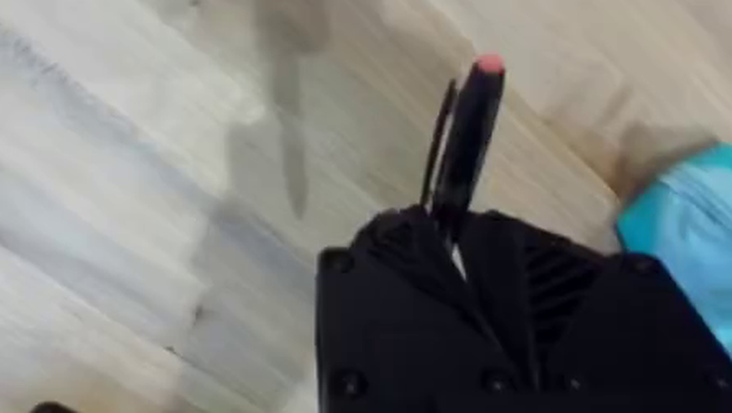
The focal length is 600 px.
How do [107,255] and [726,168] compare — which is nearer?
[107,255]

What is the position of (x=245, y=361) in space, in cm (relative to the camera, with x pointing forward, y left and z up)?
(34.0, 6.9, -8.8)

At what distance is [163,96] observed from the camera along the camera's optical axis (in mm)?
279

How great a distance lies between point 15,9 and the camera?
0.820 feet

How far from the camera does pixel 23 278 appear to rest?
0.29 metres

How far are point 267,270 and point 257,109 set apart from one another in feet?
0.29

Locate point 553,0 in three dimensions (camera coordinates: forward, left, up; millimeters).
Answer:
(310, -94, 105)

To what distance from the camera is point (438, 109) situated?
31.5cm

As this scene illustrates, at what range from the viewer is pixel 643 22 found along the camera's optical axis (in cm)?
32.7

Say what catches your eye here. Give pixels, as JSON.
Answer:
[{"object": "pen", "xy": [466, 143]}]

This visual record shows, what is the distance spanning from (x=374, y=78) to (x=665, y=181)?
0.559 ft

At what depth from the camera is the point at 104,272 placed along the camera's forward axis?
0.30 metres

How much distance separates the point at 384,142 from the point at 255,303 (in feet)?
0.37

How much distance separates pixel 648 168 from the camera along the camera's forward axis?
0.36m

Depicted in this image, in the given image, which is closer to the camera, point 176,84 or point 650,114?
point 176,84

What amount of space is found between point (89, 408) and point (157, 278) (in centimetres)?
8.8

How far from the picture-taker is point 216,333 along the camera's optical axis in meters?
0.33

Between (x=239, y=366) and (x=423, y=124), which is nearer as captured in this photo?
(x=423, y=124)
